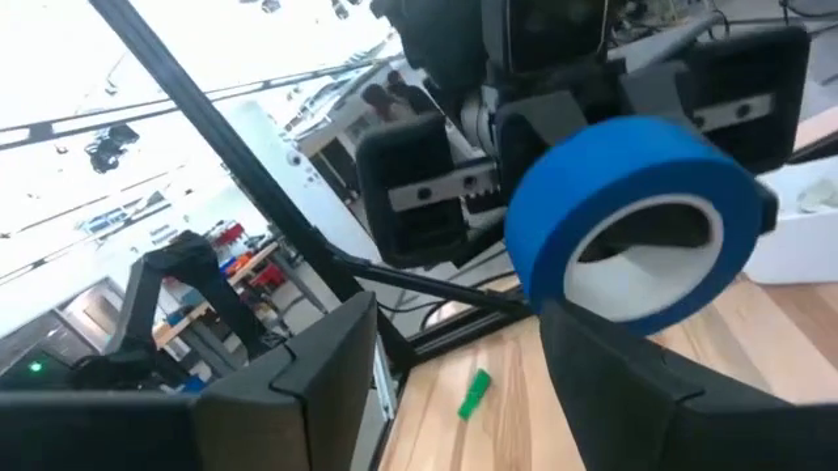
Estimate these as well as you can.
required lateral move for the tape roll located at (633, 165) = Right
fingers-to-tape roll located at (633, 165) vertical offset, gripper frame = Up 37 mm
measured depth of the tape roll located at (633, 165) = 97 mm
